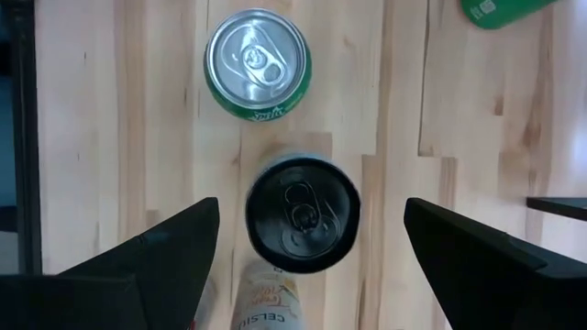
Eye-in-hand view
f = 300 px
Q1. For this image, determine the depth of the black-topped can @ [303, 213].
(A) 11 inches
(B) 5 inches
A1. B

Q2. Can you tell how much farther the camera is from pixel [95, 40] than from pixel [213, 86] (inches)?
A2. 4 inches

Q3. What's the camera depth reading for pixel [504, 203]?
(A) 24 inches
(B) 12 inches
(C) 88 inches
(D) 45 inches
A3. B

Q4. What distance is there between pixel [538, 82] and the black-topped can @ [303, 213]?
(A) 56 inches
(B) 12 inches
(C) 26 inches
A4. B

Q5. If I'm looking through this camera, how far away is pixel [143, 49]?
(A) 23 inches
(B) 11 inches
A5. B

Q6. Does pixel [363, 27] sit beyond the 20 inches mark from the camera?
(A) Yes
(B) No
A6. B

